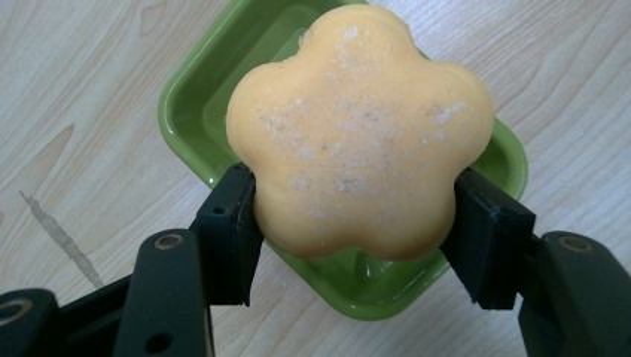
Please compare the orange flower-shaped soap near (x=360, y=134) and the surface at (x=564, y=95) and say which is nearer to the camera. It may not be in the frame, in which case answer "missing".
the orange flower-shaped soap near (x=360, y=134)
Depth reading at the green soap dish near (x=194, y=112)? It may not be in the frame, in which case answer "missing".
0.138 m
